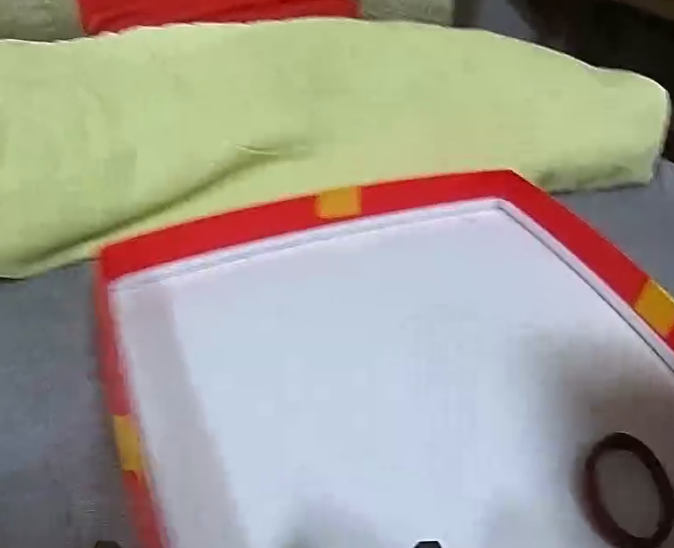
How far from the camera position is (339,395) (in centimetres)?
21.7

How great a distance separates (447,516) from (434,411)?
0.049 m

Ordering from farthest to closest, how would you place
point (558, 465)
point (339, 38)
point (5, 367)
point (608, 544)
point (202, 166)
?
point (339, 38) > point (202, 166) > point (5, 367) > point (558, 465) > point (608, 544)

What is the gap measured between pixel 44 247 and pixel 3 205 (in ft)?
0.120

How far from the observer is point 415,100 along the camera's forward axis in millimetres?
387

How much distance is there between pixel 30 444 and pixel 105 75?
0.273 metres

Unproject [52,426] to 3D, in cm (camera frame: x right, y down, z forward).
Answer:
(-12.2, 6.1, 20.4)

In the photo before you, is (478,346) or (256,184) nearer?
(478,346)

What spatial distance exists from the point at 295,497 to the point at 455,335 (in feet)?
0.373

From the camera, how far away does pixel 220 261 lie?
29.5cm

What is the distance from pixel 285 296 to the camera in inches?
10.64

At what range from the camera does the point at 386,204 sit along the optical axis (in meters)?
0.328

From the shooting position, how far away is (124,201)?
303 mm

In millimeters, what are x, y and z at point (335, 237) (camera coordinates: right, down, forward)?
(-1, -21, 316)

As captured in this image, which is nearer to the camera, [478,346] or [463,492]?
[463,492]

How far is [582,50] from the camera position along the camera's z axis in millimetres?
947

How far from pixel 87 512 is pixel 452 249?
0.236m

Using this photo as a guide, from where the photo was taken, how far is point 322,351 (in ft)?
0.782

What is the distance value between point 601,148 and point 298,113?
0.793ft

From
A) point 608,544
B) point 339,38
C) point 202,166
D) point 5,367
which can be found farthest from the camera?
point 339,38

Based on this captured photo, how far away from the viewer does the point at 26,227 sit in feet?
0.914

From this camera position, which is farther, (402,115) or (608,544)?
(402,115)

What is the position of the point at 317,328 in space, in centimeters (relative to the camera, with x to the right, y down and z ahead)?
(-0.9, 2.5, 25.1)
